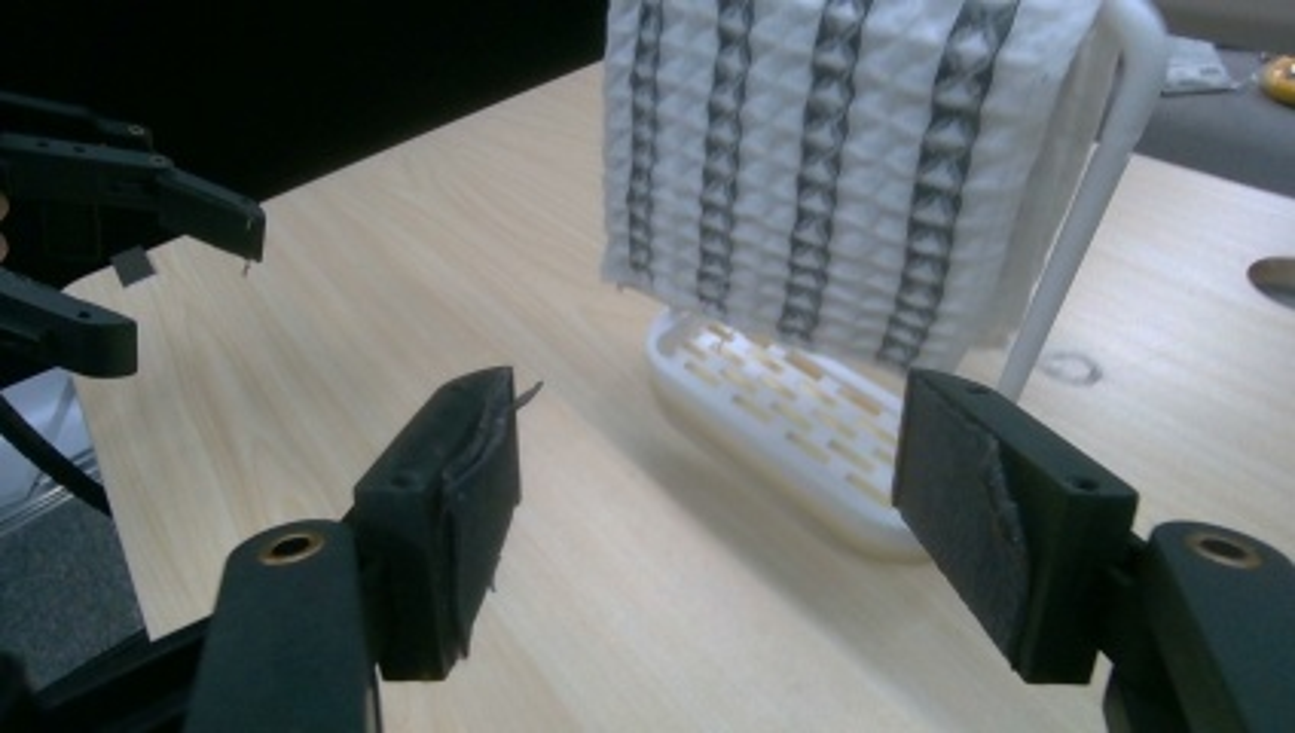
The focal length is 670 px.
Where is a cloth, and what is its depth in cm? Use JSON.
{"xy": [829, 160], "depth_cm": 18.5}
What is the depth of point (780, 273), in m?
0.221
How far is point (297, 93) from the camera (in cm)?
99.2
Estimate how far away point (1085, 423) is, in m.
0.291
